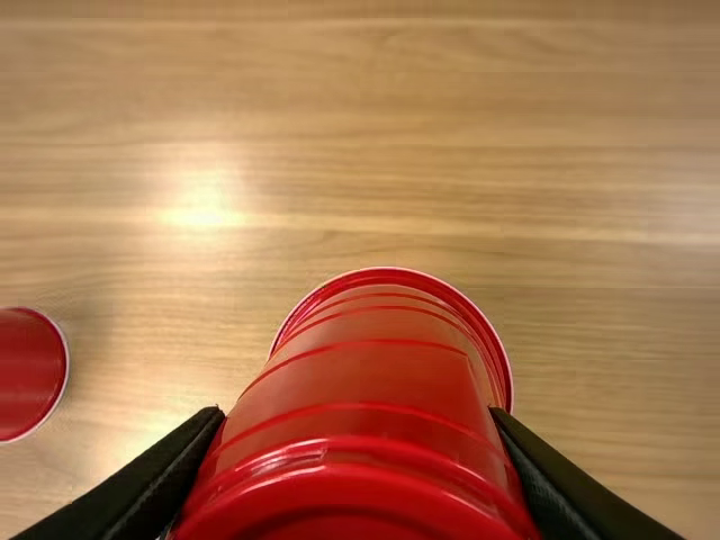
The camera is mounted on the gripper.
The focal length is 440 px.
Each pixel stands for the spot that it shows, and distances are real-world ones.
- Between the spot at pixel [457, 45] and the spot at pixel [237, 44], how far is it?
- I'd say 18.1 cm.
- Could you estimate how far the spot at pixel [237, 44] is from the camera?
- It's 36.3 cm away.
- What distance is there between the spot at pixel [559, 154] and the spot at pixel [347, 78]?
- It's about 17.3 cm.
